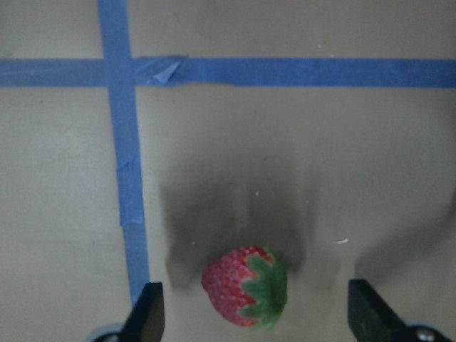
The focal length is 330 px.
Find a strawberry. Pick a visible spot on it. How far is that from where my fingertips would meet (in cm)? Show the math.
Where the fingertips would meet: at (254, 291), depth ~ 16.0 cm
Strawberry: at (244, 284), depth ~ 12.0 cm
Ahead = object depth - fingertip depth = 12.0 - 16.0 = -4.0 cm
Right of the fingertips ~ -0.6 cm
Down from the fingertips ~ -1.7 cm
Straight-line distance = sqrt(ahead**2 + right**2 + down**2) = sqrt((-4.0)**2 + (-0.6)**2 + (-1.7)**2) = 4.4 cm
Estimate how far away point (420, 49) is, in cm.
11.6
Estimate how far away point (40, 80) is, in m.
0.122
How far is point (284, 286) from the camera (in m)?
0.130
